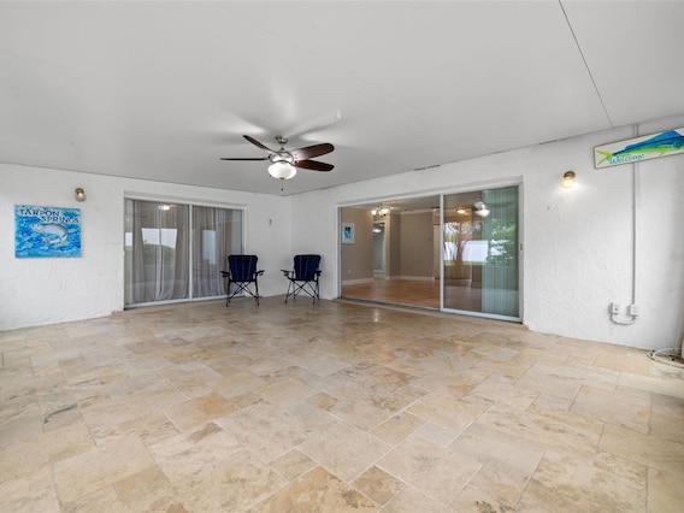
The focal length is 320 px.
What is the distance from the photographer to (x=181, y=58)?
212 centimetres

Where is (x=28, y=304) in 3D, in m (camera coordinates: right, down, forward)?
(-4.49, 0.68, 4.40)

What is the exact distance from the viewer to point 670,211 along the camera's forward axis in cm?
337

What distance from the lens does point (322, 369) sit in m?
2.90

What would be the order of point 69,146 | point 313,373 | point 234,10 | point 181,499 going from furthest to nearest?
1. point 69,146
2. point 313,373
3. point 234,10
4. point 181,499

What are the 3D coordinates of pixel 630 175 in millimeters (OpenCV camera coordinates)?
(3053, -863, 3571)

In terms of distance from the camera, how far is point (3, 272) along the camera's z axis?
4.22m

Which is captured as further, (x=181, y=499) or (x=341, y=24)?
(x=341, y=24)

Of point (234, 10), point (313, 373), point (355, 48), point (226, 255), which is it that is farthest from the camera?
point (226, 255)

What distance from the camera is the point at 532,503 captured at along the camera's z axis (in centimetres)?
141

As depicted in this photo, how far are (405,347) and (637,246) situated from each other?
2.66 meters

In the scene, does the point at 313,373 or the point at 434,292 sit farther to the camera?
the point at 434,292

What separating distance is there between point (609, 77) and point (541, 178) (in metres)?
1.70

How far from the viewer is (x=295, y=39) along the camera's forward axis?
1.96 meters

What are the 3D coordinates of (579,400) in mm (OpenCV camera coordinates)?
(1692, 1029, 2383)

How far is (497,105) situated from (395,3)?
1.69 metres

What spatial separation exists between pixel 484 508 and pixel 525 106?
3125 mm

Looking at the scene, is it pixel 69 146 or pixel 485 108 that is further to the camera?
pixel 69 146

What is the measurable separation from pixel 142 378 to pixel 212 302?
3.83 m

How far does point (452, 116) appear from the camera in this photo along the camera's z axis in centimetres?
320

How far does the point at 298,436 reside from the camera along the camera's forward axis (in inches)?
73.4

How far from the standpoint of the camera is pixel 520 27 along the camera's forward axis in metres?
1.95

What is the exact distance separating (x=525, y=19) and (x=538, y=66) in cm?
60
